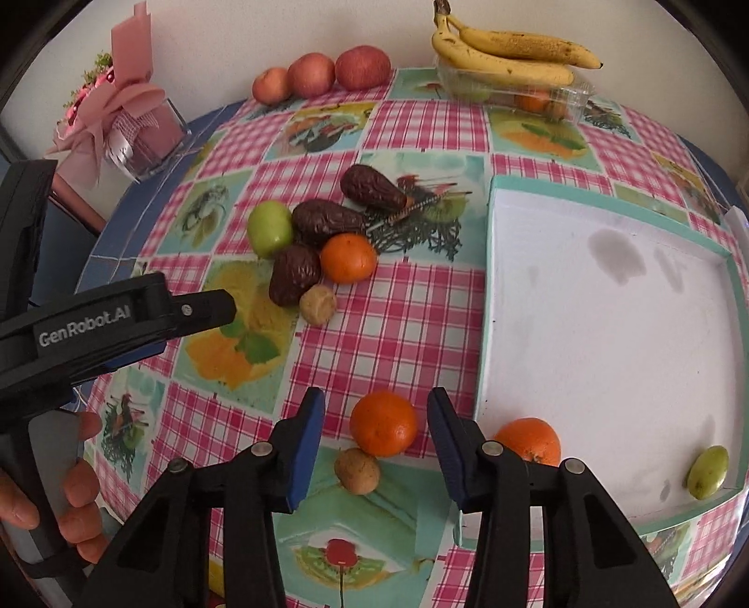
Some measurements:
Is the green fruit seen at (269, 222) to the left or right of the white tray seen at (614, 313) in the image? left
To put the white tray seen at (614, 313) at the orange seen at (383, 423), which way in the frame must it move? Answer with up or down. down
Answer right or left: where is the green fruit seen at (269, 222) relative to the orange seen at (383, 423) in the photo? left
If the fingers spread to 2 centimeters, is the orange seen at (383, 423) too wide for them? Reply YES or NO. YES.
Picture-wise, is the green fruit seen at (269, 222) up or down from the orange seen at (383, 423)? up
